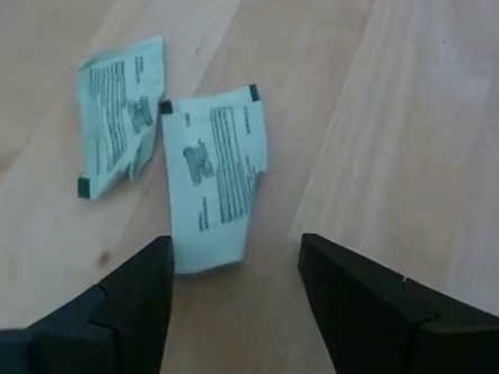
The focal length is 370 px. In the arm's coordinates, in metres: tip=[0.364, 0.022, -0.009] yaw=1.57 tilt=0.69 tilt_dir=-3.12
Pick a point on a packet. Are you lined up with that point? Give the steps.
Packet: at (217, 172)
Where the gripper would land if lowered straight down: (234, 246)
Offset right in the picture ≈ -0.005 m
Offset up in the picture ≈ 0.023 m
Picture right, in the arm's axes = (cos(yaw), sin(yaw)) = (cos(1.57), sin(1.57)) = (0.001, 1.000)
Picture up, in the arm's axes = (-sin(yaw), cos(yaw)) = (-1.000, 0.001)
Move = offset right × picture right + offset up × picture up = -0.005 × (0.001, 1.000) + 0.023 × (-1.000, 0.001) = (-0.023, -0.005) m
New position = tip + move = (0.364, 0.022) + (-0.023, -0.005) = (0.341, 0.017) m
Distance to move = √((-0.023)² + (-0.005)²) = 0.024 m
Lined up (within 0.02 m)? 0.024 ≥ 0.02, so no
